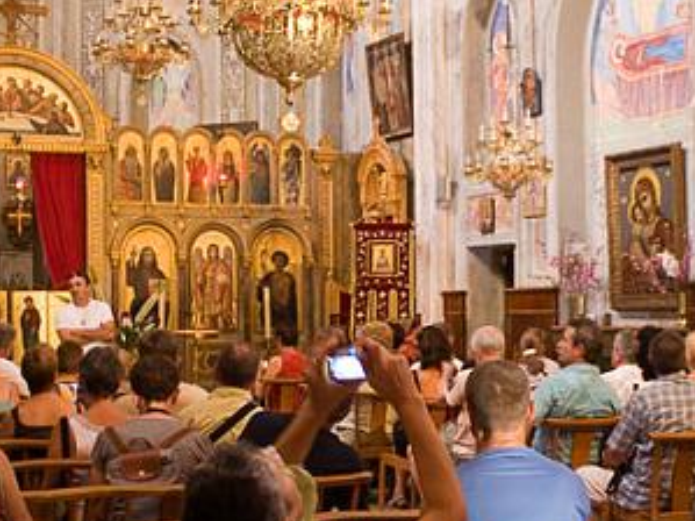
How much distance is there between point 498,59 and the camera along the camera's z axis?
19526 millimetres

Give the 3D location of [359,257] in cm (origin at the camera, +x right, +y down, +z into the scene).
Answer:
(15, -4, 1817)

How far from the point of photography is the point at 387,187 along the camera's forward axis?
20700 mm

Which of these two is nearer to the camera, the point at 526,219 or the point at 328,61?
the point at 328,61

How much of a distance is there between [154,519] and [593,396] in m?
3.56

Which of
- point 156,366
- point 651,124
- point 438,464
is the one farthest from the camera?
point 651,124

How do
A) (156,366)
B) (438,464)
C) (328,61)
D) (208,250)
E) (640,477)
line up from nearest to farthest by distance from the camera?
(438,464)
(156,366)
(640,477)
(328,61)
(208,250)

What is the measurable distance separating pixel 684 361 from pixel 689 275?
316 inches

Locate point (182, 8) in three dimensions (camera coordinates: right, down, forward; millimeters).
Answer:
(-2812, -4300, 25646)

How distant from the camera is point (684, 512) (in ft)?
23.7

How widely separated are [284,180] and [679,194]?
6959 mm

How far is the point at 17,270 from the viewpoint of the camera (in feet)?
69.1

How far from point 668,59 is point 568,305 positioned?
3.19 metres

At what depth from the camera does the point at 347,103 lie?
23.5 metres

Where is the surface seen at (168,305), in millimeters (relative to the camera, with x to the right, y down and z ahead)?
(-2450, 633, 20227)

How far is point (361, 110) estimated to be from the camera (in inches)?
904

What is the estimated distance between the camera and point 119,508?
5.73 metres

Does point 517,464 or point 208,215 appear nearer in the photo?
point 517,464

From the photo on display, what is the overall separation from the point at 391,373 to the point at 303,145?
18701 mm

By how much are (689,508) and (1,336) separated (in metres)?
5.36

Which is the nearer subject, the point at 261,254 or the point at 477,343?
the point at 477,343

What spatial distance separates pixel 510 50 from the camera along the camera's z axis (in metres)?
18.9

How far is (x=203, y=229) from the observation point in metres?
20.6
